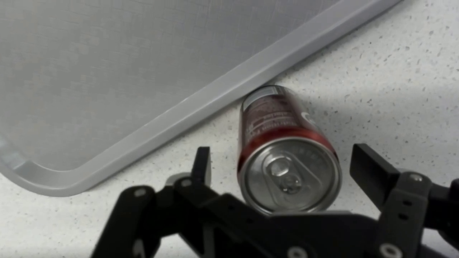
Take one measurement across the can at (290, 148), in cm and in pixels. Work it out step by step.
Actual size ≈ 5.0 cm
Endpoints: (238, 151), (332, 146)
Apparent size = sqrt((332 - 238)^2 + (151 - 146)^2) = 94 px
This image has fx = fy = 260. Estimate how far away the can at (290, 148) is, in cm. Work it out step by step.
Depth = focal length * actual size / apparent size = 260 * 5.0 / 94 = 13.8 cm
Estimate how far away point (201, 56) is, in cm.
21.3
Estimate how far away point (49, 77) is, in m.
0.23
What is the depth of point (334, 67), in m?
0.22
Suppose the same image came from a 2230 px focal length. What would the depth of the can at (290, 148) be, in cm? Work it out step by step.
Depth = focal length * actual size / apparent size = 2230 * 5.0 / 94 = 118.6 cm
